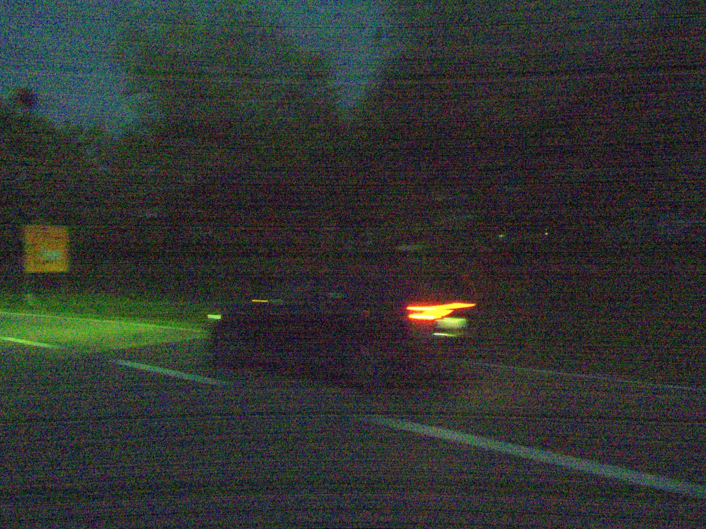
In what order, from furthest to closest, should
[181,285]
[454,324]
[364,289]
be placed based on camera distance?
[181,285]
[364,289]
[454,324]

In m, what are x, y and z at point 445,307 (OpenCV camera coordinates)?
(1.16, 0.52, 5.41)

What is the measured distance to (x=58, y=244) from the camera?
2444 centimetres

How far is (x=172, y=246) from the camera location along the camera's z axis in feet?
72.7

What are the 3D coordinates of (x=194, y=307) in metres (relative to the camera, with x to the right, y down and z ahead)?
(-6.67, 1.72, 18.18)

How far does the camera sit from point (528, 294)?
11.3m

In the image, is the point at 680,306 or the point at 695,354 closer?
the point at 695,354

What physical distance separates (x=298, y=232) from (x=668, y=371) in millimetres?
12147

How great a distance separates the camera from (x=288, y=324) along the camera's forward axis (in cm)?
664

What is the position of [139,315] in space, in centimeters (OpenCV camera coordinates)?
(-952, 221, 1928)

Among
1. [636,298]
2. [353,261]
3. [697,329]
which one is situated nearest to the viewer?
[697,329]

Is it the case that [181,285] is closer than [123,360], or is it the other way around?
[123,360]

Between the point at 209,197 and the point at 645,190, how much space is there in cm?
1680

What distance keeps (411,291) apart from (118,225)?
2443 centimetres

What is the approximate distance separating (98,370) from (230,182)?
446 inches

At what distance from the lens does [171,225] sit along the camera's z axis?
890 inches

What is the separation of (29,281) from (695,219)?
35.2 meters

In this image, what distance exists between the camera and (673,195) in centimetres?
1200

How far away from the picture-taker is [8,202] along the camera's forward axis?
35.6 metres

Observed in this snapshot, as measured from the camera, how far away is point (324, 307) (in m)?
6.59

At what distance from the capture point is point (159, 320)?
17154 mm

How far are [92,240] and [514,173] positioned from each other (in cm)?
2477

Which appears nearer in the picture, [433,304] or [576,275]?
[433,304]
